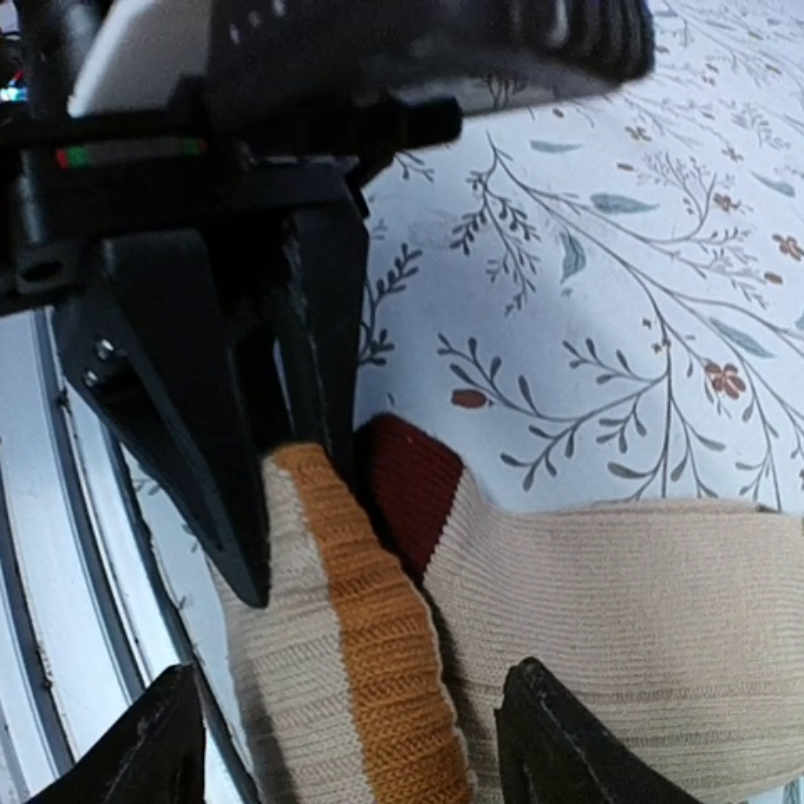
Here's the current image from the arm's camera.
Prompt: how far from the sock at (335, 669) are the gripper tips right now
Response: 0.005 m

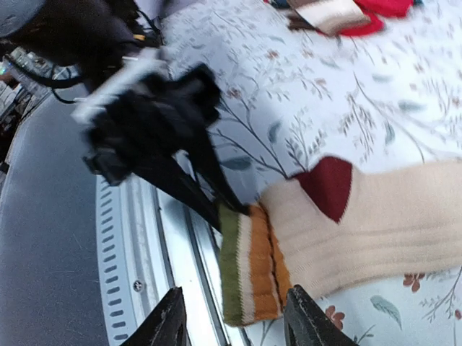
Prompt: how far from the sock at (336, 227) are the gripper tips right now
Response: 0.086 m

